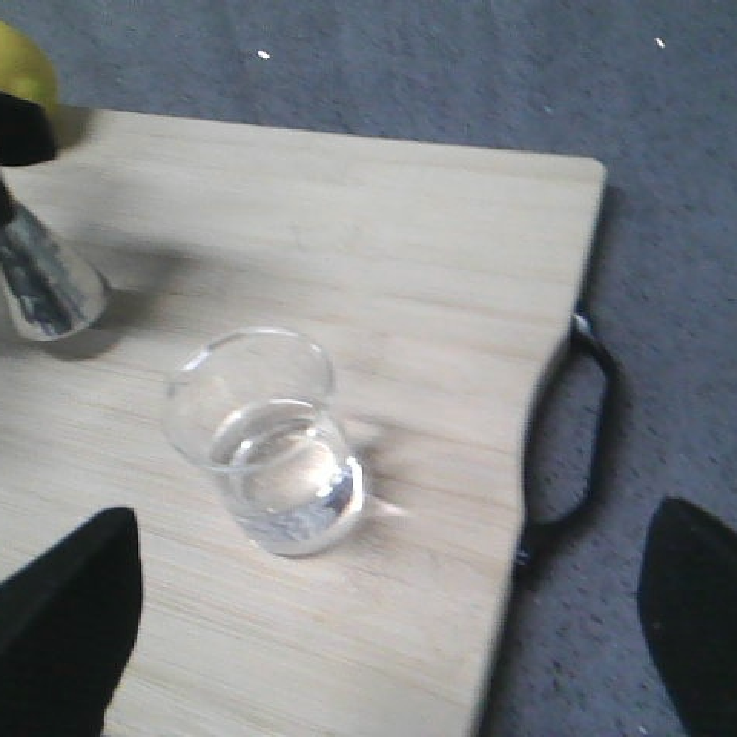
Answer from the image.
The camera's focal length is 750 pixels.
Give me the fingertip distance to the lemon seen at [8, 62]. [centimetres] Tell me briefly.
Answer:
About 36.1 centimeters.
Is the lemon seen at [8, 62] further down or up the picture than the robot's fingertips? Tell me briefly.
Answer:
The lemon seen at [8, 62] is further up in the picture.
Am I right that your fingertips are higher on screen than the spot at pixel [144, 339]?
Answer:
No.
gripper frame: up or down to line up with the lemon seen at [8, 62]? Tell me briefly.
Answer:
It's up.
